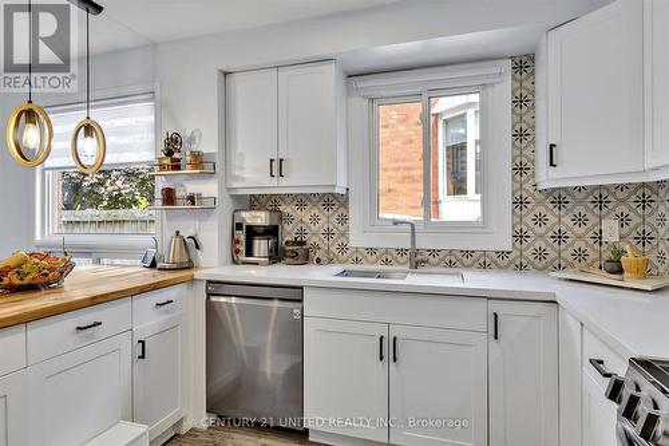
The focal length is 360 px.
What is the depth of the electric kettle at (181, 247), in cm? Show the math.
Opposite edges: (179, 230), (164, 269)
Actual size ≈ 28.3 cm
Size in the image = √((179 − 164)² + (269 − 230)²) = 42 px
Distance from the camera = focal length × actual size / size in the image = 360 × 28.3 / 42 = 242.6 cm
